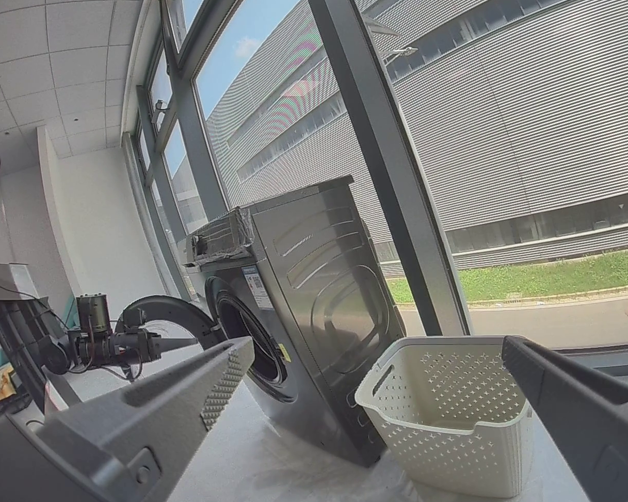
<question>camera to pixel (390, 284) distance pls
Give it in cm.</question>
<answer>95.6 cm, roughly.</answer>
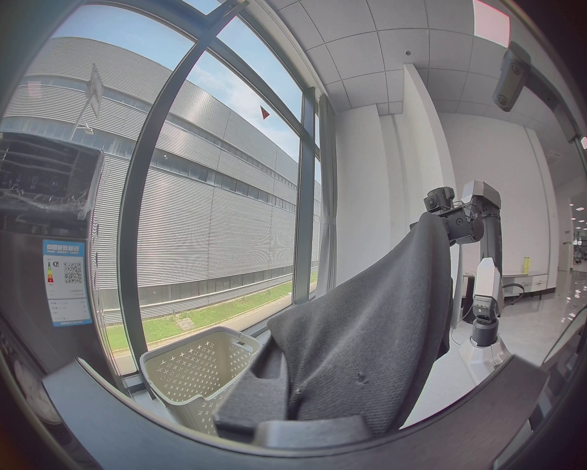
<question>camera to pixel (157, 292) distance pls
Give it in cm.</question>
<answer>57.6 cm, roughly.</answer>
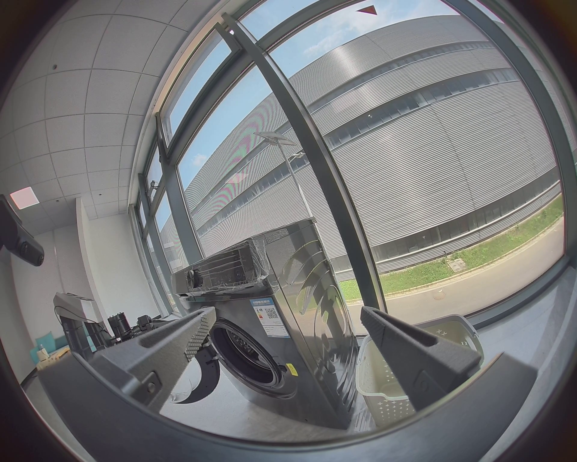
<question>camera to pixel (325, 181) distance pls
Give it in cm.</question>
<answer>61.3 cm, roughly.</answer>
